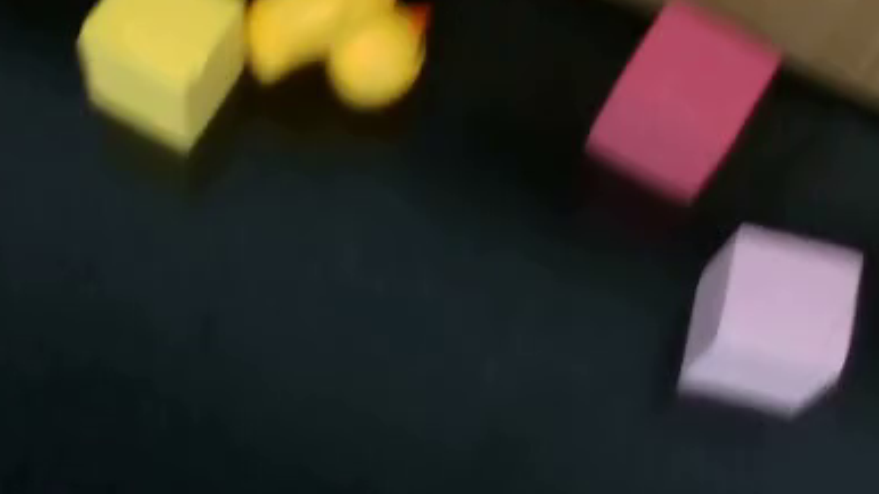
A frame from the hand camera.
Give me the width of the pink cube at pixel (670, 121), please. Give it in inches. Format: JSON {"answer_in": 1.5}
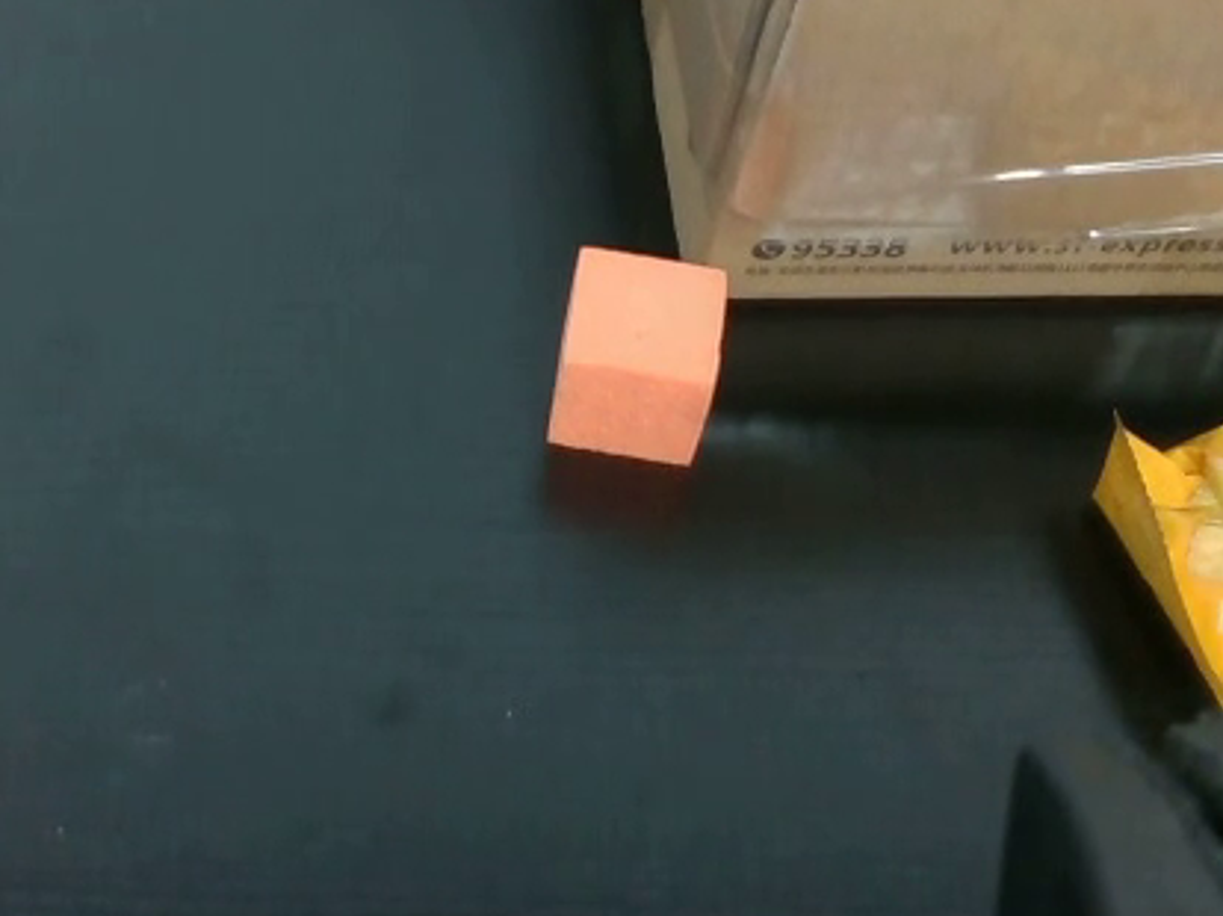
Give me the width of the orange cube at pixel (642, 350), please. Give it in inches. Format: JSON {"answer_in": 1.5}
